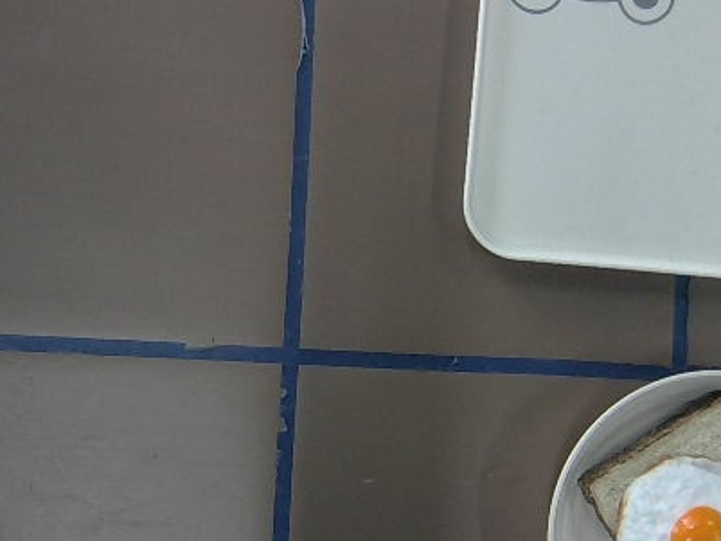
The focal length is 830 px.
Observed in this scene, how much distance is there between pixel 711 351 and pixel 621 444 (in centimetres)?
8.2

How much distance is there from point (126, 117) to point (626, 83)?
1.008 ft

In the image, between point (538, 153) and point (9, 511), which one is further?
point (538, 153)

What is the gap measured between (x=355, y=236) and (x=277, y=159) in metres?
0.067

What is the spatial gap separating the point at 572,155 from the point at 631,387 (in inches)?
5.79

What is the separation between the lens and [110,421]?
486 millimetres

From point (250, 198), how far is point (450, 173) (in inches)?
4.85

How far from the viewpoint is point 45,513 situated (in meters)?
0.478

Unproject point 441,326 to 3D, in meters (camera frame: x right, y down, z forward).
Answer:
(0.049, 0.034, 0.515)

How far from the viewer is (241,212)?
50.4cm

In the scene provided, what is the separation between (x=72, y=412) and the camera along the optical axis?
1.587 ft

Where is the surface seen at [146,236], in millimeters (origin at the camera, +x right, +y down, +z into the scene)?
(-129, -21, 496)

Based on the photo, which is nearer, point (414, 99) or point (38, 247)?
point (38, 247)

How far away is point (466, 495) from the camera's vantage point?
511mm

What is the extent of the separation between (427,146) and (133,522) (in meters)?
0.289

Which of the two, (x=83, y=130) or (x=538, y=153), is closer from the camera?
(x=83, y=130)

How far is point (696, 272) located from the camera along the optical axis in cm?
52.4

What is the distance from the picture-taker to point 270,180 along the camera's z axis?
507mm

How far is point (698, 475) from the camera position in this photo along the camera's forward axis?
1.646 feet

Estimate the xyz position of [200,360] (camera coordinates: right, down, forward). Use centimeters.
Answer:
(-9.6, 5.4, 49.5)

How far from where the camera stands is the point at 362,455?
0.504m
